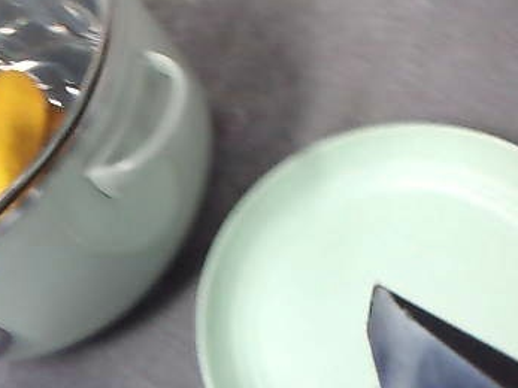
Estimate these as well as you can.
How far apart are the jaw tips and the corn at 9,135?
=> 29.6 centimeters
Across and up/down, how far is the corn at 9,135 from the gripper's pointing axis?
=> 9.1 centimeters to the left / 5.5 centimeters down
